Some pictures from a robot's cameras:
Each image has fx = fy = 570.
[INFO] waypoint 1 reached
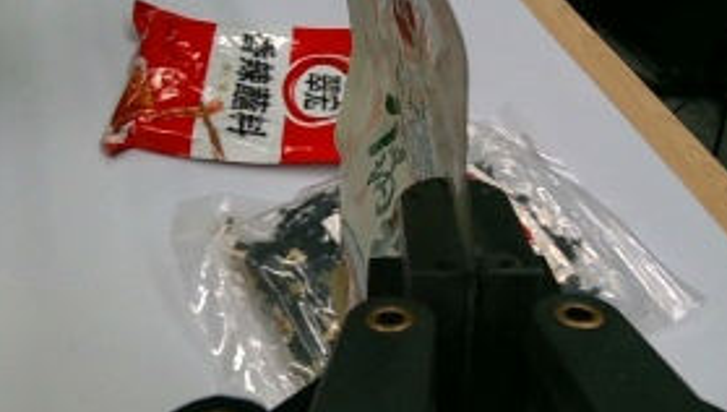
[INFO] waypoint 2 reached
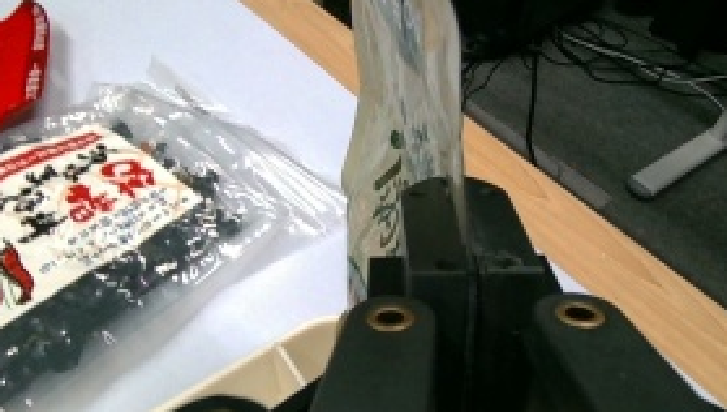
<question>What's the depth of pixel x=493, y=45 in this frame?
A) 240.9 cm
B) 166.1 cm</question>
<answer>B</answer>
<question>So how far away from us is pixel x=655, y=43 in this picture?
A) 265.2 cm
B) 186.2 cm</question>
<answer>B</answer>
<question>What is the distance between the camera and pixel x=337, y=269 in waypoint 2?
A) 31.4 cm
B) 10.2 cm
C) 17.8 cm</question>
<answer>A</answer>
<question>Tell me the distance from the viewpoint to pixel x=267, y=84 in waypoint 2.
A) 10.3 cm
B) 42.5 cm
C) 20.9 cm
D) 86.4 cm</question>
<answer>B</answer>
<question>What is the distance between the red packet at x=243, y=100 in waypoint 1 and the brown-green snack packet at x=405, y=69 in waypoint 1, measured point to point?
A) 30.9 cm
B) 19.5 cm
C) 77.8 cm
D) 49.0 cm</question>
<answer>A</answer>
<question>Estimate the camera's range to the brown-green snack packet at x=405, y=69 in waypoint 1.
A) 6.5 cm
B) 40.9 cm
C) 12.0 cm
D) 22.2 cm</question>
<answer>C</answer>
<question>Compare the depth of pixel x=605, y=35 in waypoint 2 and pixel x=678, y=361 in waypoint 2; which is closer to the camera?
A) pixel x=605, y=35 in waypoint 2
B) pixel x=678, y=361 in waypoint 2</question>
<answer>B</answer>
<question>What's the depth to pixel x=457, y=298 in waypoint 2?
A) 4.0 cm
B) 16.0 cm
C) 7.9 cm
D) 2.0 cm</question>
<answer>C</answer>
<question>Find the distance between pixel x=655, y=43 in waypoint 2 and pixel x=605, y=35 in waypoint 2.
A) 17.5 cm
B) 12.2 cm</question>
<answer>A</answer>
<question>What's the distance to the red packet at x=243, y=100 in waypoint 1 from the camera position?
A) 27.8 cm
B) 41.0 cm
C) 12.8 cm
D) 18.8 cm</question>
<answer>B</answer>
